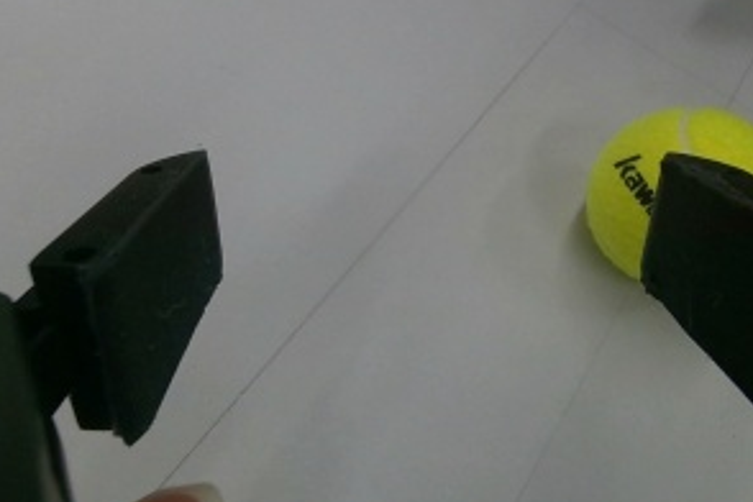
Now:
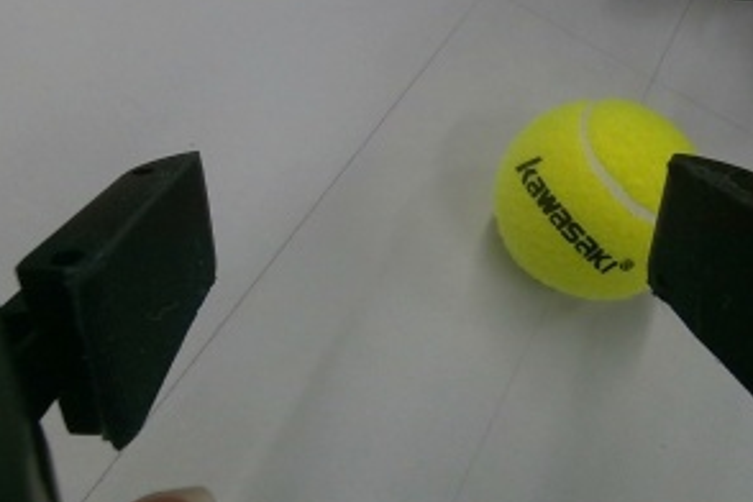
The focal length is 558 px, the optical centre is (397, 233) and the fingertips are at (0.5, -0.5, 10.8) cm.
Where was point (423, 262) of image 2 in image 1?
[515, 249]
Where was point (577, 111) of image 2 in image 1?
[675, 116]
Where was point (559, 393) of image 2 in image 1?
[638, 377]
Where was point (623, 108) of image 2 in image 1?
[719, 116]
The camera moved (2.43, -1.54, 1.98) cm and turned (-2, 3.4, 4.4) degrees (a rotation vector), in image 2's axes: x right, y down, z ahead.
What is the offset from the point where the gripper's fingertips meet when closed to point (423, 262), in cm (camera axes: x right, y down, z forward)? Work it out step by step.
Match in image 1: (515, 249)
Lens distortion: small
Corrected for the turn = (515, 249) rotated by (2, -3.4, -4.4) degrees = (481, 222)
Disparity in x = 481 - 423 = 58 px
Pixels from centre = 481 - 397 = 84 px
Depth = (focal length * move right - pixels from centre * move ahead) / disparity = (558 * 2.43 - 84 * 1.98) / 58 = (1355.94 - 166.32) / 58 = 1189.62 / 58 = 20.5 cm
Right of the camera = (x - centre x) * depth / focal length = (423 - 397) * 20.5 / 558 = 1.0 cm
Down from the camera = (y - centre y) * depth / focal length = (262 - 233) * 20.5 / 558 = 1.1 cm
Offset = (right, down, depth) - fingertips = (1.0, 1.1, 20.5) - (0.5, -0.5, 10.8) = (0.5, 1.6, 9.7) cm
Would the fingertips close on that exact spot? no
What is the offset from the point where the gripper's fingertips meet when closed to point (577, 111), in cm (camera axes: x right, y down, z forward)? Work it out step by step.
Match in image 1: (675, 116)
Lens distortion: small
Corrected for the turn = (675, 116) rotated by (2, -3.4, -4.4) degrees = (627, 80)
Disparity in x = 627 - 577 = 50 px
Pixels from centre = 627 - 397 = 230 px
Depth = (focal length * move right - pixels from centre * move ahead) / disparity = (558 * 2.43 - 230 * 1.98) / 50 = (1355.94 - 455.4) / 50 = 900.54 / 50 = 18.0 cm
Right of the camera = (x - centre x) * depth / focal length = (577 - 397) * 18.0 / 558 = 5.8 cm
Down from the camera = (y - centre y) * depth / focal length = (111 - 233) * 18.0 / 558 = -3.9 cm
Offset = (right, down, depth) - fingertips = (5.8, -3.9, 18.0) - (0.5, -0.5, 10.8) = (5.3, -3.4, 7.2) cm
Would the fingertips close on that exact spot? no
